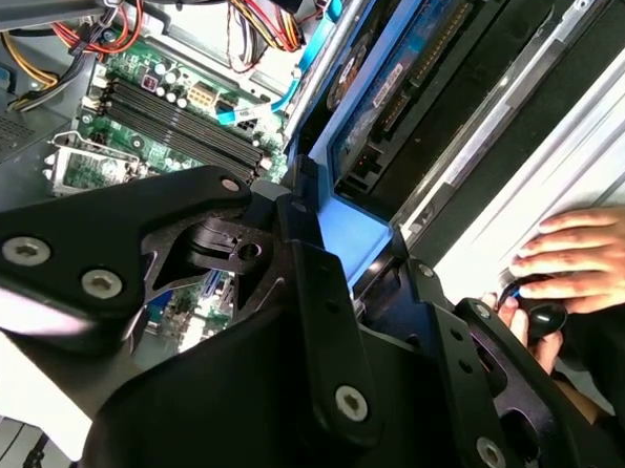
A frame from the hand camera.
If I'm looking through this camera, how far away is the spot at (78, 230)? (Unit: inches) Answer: 2.9in
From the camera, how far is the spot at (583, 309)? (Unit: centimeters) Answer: 41.6cm
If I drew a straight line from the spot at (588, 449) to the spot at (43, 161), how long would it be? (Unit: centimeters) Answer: 38.8cm
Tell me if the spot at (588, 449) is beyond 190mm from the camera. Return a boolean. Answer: false
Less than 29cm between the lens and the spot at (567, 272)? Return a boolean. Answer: false
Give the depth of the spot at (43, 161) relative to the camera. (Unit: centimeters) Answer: 33.6cm
